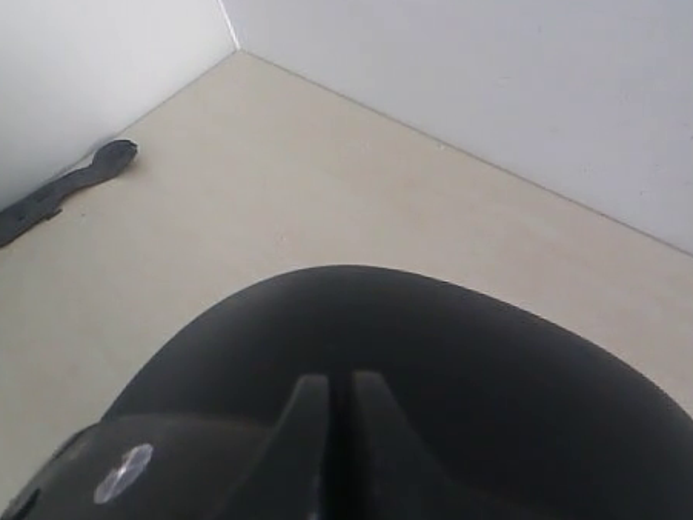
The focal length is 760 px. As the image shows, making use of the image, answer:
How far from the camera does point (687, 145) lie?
0.528 m

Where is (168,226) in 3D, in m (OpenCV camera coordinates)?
(-0.180, -0.034, 0.765)

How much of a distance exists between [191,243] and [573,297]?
0.363m

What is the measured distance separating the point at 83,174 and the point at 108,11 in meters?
0.179

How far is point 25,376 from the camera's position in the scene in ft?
2.251

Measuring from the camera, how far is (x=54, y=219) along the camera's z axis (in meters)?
0.814

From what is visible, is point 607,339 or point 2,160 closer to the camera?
point 607,339

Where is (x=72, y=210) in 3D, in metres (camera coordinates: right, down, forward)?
(-0.295, -0.054, 0.817)

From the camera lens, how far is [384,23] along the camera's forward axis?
2.221 feet

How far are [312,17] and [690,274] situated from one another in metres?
0.426

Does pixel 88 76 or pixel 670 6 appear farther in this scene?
pixel 88 76

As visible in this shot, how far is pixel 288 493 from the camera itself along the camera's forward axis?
0.083 meters

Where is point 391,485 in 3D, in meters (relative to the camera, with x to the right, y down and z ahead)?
(0.005, 0.025, 0.085)

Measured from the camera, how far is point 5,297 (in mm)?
756

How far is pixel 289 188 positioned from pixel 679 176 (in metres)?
0.363

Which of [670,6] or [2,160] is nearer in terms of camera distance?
[670,6]

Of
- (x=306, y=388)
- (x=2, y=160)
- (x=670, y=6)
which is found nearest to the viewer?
(x=306, y=388)

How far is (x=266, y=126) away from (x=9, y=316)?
0.323m

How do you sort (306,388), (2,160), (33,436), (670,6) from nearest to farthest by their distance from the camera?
(306,388) → (670,6) → (33,436) → (2,160)

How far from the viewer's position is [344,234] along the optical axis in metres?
0.700

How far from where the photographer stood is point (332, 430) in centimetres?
9.9

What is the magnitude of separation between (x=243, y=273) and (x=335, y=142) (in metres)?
0.179

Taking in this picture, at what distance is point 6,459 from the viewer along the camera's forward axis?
24.98 inches
